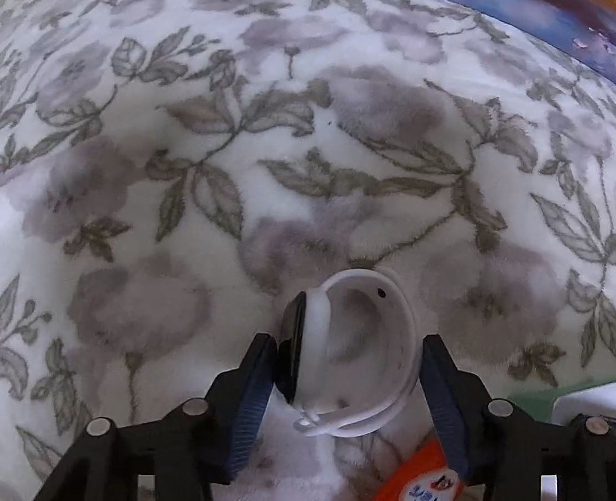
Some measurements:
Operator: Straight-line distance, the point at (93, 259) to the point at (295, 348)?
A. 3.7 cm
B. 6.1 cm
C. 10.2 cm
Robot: C
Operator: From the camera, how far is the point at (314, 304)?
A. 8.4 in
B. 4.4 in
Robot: B
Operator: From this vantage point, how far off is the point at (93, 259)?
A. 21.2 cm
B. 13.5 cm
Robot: B
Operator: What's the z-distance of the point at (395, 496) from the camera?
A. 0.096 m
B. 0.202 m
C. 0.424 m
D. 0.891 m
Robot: A
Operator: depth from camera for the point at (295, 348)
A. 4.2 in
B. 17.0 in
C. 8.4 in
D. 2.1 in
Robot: A
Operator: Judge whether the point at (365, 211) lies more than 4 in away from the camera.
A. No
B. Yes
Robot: B
